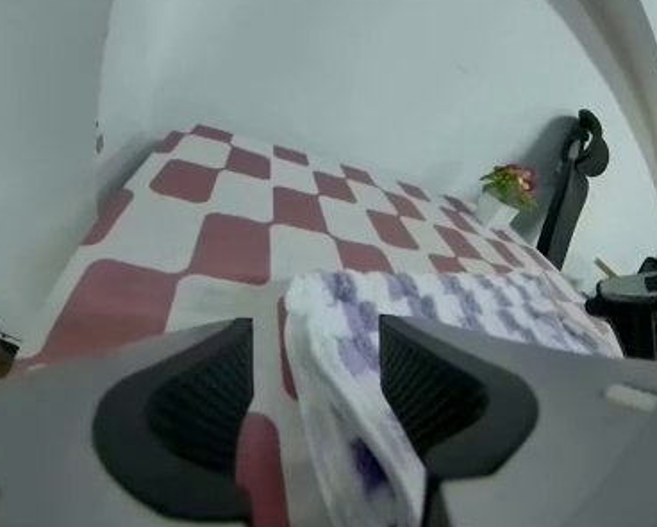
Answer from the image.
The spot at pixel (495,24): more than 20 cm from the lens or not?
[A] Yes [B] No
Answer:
A
